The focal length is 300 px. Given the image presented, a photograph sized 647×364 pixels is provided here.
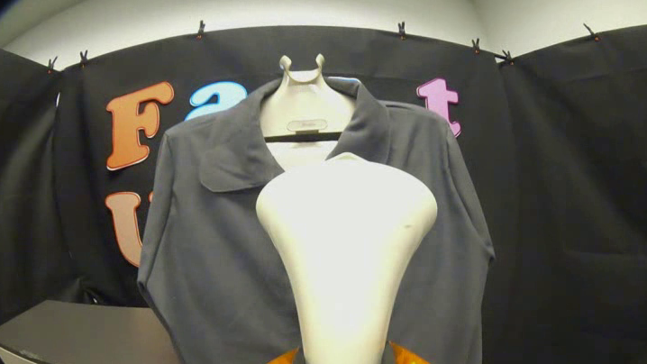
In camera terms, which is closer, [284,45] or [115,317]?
[115,317]

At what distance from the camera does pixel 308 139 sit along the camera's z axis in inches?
13.34

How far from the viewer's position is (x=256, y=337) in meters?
0.294

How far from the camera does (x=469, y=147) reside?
116.2 centimetres

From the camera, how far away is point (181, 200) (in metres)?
0.314

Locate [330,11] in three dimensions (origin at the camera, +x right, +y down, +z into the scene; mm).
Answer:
(13, -896, 1129)

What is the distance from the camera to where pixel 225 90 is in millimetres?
1033

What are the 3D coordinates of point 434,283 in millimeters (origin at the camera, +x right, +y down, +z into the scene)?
(135, 139, 323)

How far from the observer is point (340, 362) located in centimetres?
10.6

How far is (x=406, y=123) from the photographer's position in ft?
1.118

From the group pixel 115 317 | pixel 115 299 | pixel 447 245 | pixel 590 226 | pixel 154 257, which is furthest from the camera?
pixel 115 299

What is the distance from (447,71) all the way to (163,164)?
125.2 centimetres

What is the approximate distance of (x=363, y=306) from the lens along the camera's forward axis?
0.393 feet

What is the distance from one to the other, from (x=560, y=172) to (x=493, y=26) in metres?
1.092

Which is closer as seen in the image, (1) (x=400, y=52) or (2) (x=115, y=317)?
(2) (x=115, y=317)

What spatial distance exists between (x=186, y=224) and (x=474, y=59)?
57.90 inches

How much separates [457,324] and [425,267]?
104mm

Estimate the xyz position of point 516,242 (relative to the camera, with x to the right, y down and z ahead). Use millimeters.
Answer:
(942, 300, 1191)

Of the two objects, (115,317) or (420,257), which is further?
(115,317)

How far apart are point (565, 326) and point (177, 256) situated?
1.427 m

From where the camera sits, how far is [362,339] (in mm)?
112

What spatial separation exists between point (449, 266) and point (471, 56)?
4.400ft

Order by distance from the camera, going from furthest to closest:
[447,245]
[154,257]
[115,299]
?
1. [115,299]
2. [447,245]
3. [154,257]
